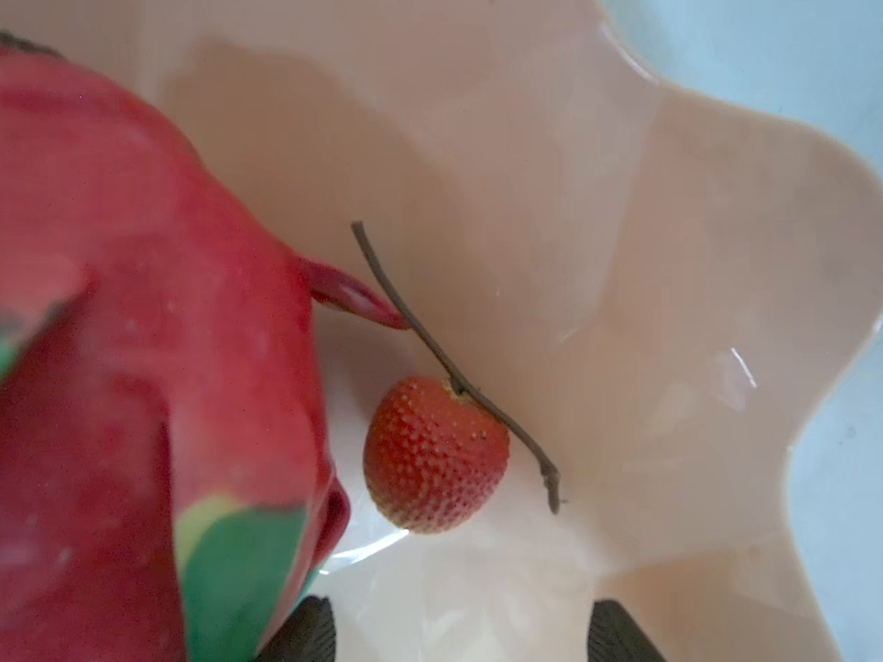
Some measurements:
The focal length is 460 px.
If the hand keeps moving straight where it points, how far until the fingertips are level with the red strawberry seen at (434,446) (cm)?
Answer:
2.9 cm
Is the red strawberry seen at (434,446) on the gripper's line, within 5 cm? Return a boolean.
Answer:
true
